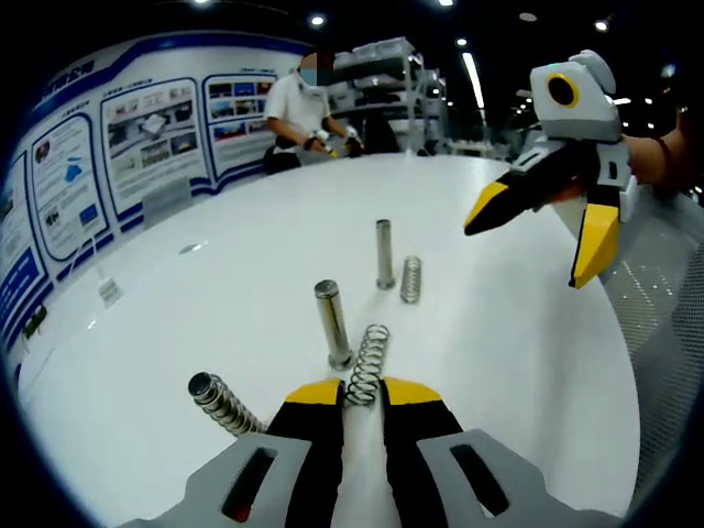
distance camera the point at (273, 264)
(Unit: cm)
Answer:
That's 25.6 centimetres.
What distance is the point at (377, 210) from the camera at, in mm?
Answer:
Approximately 382 millimetres.
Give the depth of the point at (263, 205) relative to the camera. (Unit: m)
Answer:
0.517 metres, roughly.
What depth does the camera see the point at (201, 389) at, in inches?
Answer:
The depth is 2.4 inches.
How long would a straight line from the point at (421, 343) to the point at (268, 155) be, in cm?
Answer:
About 256.2 centimetres apart.
